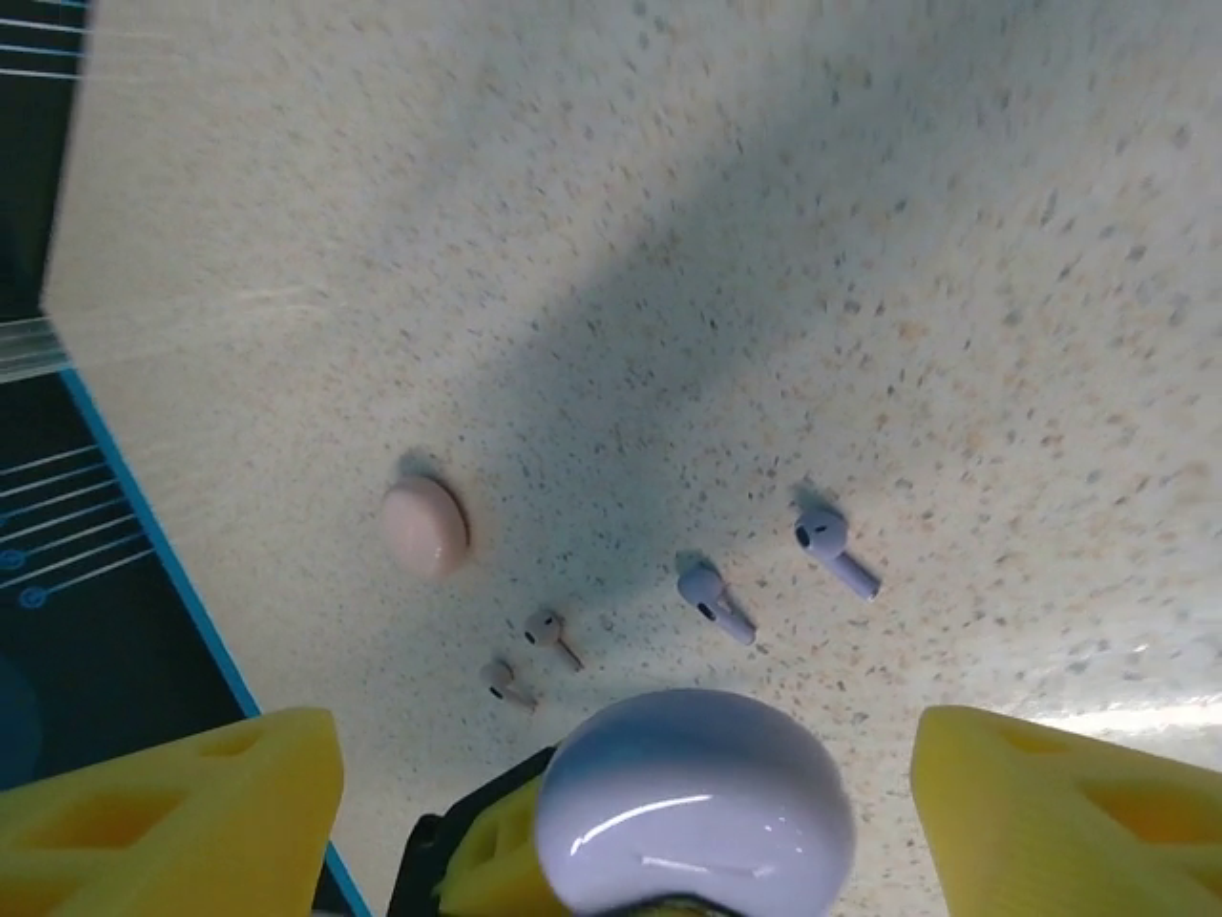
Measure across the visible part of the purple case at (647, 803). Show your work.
Real size ~ 4.6 cm
Edge pixels: (537, 803), (848, 803)
Size in the image = 848 - 537 = 311 px
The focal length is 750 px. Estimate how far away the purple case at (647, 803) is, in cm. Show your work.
Distance = focal length * real size / size in the image = 750 * 4.6 / 311 = 11.1 cm
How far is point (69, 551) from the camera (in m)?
0.650
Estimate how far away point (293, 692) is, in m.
0.564
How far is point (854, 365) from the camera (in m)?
0.209
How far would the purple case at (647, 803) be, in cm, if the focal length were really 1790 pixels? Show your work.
Distance = focal length * real size / size in the image = 1790 * 4.6 / 311 = 26.5 cm
